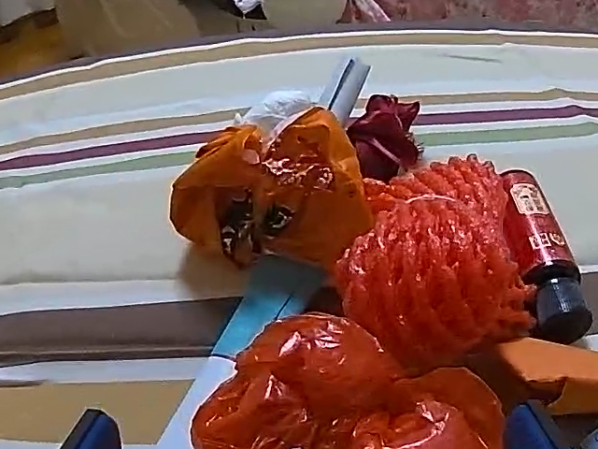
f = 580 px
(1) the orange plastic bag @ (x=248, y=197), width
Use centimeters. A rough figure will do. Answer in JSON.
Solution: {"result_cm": 5}
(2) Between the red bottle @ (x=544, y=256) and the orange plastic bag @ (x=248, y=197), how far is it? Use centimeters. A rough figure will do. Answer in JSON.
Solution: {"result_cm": 10}
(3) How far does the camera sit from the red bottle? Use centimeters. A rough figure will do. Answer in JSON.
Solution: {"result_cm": 18}
